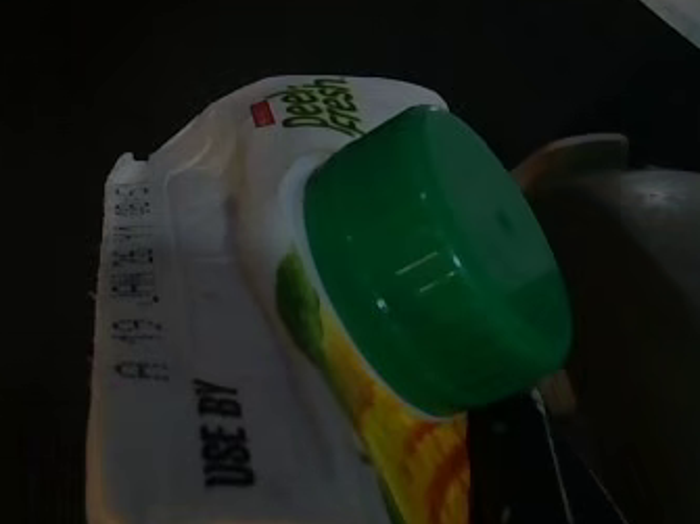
farther from camera (the surface at column 515, row 391 vs the surface at column 212, row 157): The surface at column 212, row 157
camera range to the yellow juice carton @ column 247, row 395: 6.5 cm
the green cap @ column 427, row 257 camera distance: 6.7 cm
